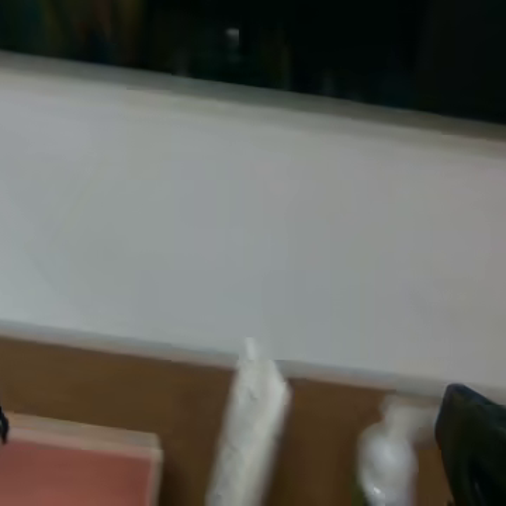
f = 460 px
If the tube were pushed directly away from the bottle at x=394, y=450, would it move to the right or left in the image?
left
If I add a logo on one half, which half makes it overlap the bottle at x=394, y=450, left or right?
right
